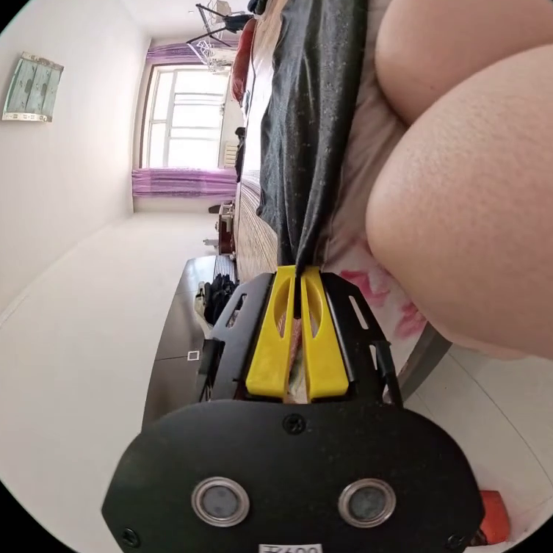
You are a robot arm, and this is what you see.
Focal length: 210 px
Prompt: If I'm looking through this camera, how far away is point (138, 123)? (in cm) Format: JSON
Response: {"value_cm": 370.5}

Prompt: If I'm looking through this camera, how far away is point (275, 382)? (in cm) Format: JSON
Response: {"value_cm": 6.6}

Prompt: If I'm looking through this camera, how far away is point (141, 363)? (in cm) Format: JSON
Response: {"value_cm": 160.5}

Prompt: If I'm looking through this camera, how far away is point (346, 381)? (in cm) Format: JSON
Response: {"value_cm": 6.4}

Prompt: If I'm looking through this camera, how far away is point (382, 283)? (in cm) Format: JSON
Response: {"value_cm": 24.7}

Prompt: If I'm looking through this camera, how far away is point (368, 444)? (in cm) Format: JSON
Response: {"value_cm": 4.1}

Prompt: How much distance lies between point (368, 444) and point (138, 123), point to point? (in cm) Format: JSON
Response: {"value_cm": 644.6}

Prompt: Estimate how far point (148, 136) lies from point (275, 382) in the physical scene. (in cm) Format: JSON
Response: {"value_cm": 642.7}

